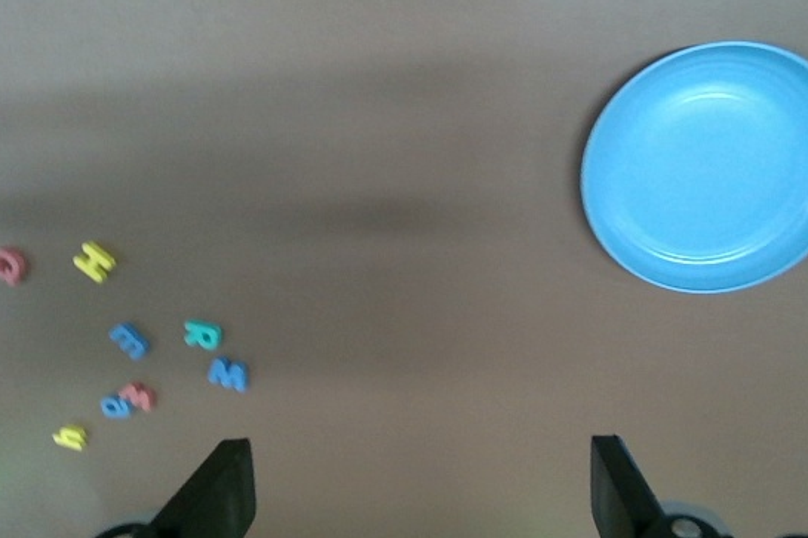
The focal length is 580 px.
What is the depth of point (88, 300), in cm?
58.8
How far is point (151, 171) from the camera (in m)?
0.52
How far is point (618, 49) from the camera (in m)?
0.43
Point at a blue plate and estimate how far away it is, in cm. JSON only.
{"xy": [719, 174], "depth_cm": 45.1}
